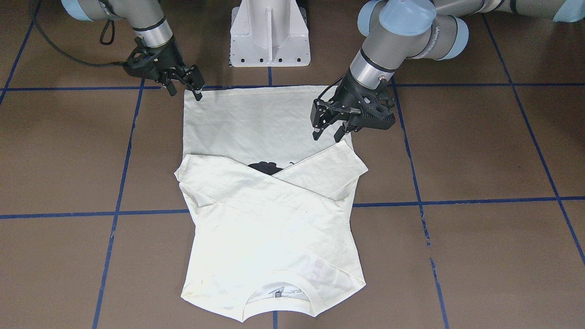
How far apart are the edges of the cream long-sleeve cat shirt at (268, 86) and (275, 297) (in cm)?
61.3
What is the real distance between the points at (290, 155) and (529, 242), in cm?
67.2
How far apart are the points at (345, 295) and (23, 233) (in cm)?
80.4
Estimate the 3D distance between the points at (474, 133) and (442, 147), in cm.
12.5
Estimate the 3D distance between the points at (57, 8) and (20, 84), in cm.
56.9
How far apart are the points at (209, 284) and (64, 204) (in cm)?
43.6
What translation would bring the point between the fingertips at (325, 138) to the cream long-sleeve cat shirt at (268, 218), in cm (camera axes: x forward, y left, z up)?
8.8, 13.7, -19.8
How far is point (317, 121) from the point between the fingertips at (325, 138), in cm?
8.0
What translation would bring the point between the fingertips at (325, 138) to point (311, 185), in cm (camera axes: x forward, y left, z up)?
13.8, 2.4, -11.5
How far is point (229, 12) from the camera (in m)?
1.119
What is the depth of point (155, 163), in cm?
87.4
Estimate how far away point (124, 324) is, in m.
0.704
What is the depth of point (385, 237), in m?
0.815
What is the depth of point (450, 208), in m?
0.855
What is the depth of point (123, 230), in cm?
79.0
